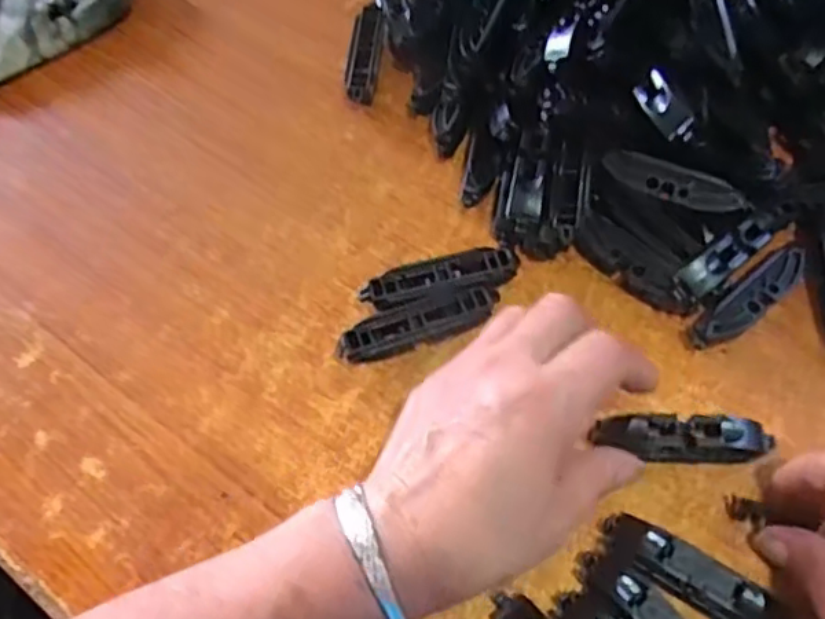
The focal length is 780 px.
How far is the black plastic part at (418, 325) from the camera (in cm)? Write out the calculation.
Opposite edges: (336, 352), (500, 296)
Real size ≈ 8.6 cm
Size in the image = √((500 - 336)² + (352 - 296)²) = 173 px
Depth = focal length · real size / size in the image = 780 · 8.6 / 173 = 38.8 cm
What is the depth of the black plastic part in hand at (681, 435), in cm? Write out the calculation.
Opposite edges: (587, 437), (775, 442)
Real size ≈ 8.5 cm
Size in the image = √((775 - 587)² + (442 - 437)²) = 188 px
Depth = focal length · real size / size in the image = 780 · 8.5 / 188 = 35.3 cm
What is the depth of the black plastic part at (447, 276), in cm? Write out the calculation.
Opposite edges: (358, 293), (519, 260)
Real size ≈ 8.5 cm
Size in the image = √((519 - 358)² + (293 - 260)²) = 164 px
Depth = focal length · real size / size in the image = 780 · 8.5 / 164 = 40.4 cm
